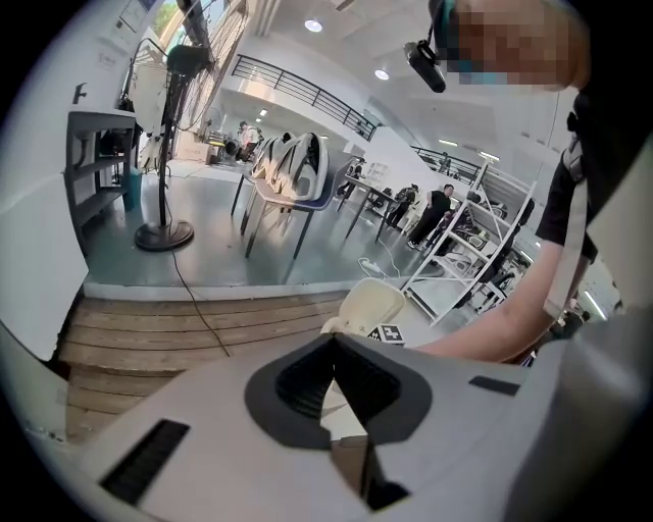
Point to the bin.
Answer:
[371, 307]

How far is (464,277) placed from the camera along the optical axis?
59.12 inches

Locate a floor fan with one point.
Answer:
(162, 235)

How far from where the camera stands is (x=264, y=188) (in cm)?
84.2

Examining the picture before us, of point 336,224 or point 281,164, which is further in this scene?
point 336,224

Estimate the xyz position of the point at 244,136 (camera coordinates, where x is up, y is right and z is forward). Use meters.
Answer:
(3.829, -2.655, 3.631)

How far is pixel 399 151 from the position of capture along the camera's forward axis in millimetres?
4390

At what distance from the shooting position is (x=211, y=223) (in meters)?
1.041

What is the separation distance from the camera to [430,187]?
3.925 m

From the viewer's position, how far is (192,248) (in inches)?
30.16

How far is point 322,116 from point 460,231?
223.37 inches

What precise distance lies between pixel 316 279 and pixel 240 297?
49.6 centimetres

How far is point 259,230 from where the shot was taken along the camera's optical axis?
1.251m

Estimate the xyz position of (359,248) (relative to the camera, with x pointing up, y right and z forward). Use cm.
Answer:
(13.5, 36.2, 185.4)

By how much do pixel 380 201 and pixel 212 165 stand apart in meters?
4.937

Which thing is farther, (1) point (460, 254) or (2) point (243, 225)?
(1) point (460, 254)

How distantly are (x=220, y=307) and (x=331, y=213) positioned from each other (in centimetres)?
234.1

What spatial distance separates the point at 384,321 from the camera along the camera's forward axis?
1.746 ft

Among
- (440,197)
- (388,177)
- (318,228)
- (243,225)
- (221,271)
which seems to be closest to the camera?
(221,271)
